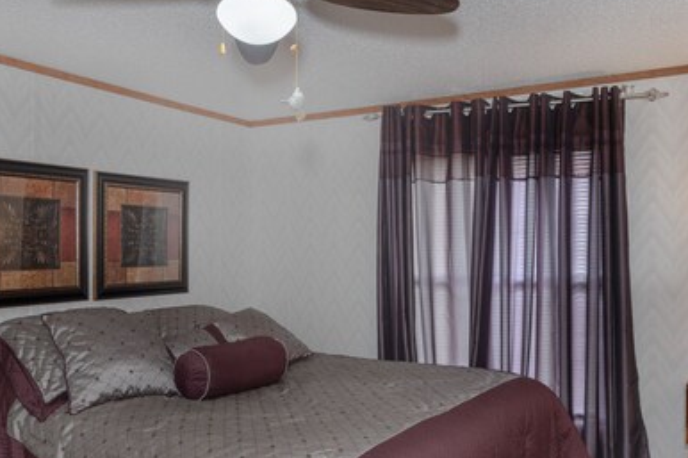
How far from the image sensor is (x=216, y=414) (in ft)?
7.92

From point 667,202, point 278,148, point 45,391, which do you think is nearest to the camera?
point 45,391

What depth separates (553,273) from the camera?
3498 millimetres

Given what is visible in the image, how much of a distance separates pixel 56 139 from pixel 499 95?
2445mm

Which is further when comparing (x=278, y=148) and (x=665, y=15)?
(x=278, y=148)

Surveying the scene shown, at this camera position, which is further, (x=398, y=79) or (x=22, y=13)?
(x=398, y=79)

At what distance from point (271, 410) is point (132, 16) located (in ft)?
5.44

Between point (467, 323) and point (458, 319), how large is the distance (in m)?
0.06

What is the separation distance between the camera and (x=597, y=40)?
2949 mm

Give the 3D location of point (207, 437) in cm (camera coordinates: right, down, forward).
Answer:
(-45, 69, 214)

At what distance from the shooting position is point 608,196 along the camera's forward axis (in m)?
3.37

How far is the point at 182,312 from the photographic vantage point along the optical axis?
349 cm

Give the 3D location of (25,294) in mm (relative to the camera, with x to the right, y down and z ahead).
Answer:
(-1543, 322, 3180)

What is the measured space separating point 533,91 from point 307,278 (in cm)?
189

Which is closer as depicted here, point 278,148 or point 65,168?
point 65,168

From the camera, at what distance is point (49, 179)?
10.9 ft

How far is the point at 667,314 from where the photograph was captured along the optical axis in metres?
3.35

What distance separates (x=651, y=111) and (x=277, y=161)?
239 centimetres

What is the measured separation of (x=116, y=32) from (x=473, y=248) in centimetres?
213

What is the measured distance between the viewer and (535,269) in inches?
139

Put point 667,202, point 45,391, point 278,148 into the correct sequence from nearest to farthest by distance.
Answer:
point 45,391 → point 667,202 → point 278,148

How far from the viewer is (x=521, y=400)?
267 cm

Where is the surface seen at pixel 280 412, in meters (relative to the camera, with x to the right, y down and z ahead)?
(-0.24, 0.69, 2.42)
